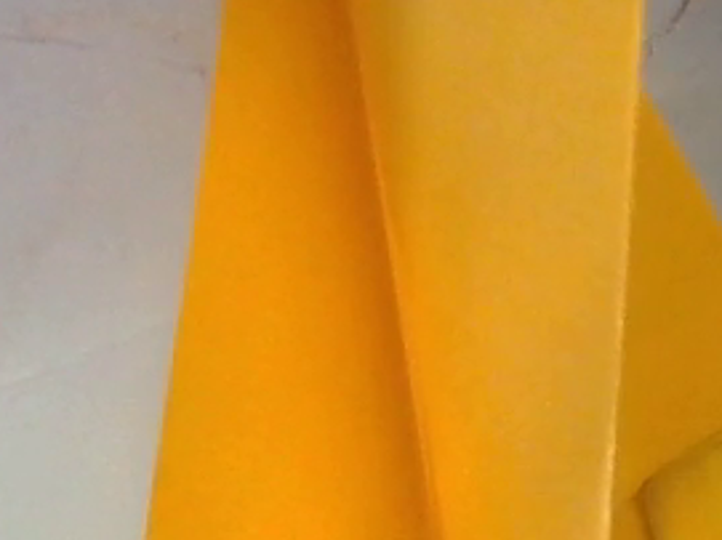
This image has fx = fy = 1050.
Roughly how far is pixel column 339, row 227 from pixel column 291, row 379 in the actual scene? I need it in m.
Answer:
0.019 m
camera to pixel column 331, row 206 distance pls
I need it in m.
Answer:
0.127 m
Please tell me the depth of pixel column 710, row 371 as seen from the camera. I need it in m.
Answer:
0.136 m
